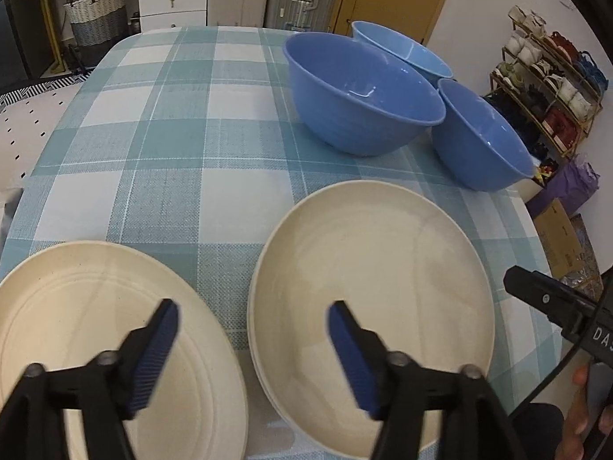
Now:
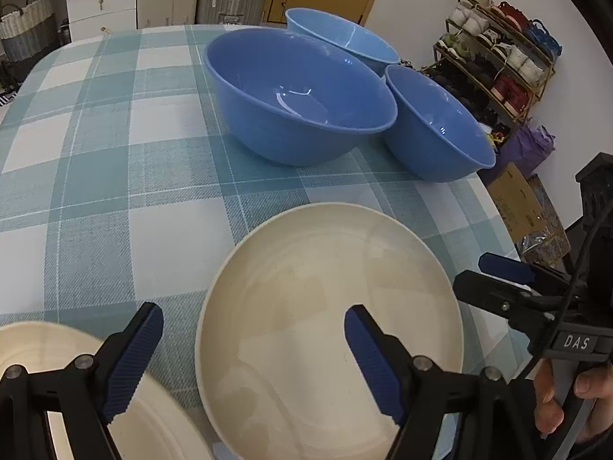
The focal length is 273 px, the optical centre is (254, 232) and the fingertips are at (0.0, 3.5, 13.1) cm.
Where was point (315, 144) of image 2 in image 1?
[373, 131]
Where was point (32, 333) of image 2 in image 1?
[95, 253]
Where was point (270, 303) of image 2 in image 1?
[321, 265]
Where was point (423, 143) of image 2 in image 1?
[468, 149]
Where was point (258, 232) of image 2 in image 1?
[313, 198]
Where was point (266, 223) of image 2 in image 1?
[321, 191]
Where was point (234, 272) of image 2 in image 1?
[289, 232]
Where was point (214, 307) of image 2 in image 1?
[269, 261]
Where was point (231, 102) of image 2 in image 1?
[304, 85]
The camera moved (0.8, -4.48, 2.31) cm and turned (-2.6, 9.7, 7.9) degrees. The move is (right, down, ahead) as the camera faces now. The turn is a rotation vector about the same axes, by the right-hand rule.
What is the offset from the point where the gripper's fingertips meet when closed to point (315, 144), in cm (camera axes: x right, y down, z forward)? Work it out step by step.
Same point in image 1: (373, 131)
Lens distortion: too large to triangulate
Estimated depth: about 21.0 cm
Right of the camera: about 5.0 cm
Down from the camera: about -7.2 cm
Offset = (right, down, depth) - fingertips = (5.0, -7.2, 21.0) - (0.0, 3.5, 13.1) = (5.0, -10.7, 7.9) cm
Between the fingers? no
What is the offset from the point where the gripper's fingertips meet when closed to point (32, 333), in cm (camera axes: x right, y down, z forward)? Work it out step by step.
Same point in image 1: (95, 253)
Lens distortion: too large to triangulate
Estimated depth: about 13.7 cm
Right of the camera: about -16.0 cm
Down from the camera: about 7.2 cm
Offset = (right, down, depth) - fingertips = (-16.0, 7.2, 13.7) - (0.0, 3.5, 13.1) = (-16.0, 3.7, 0.6) cm
Between the fingers? no
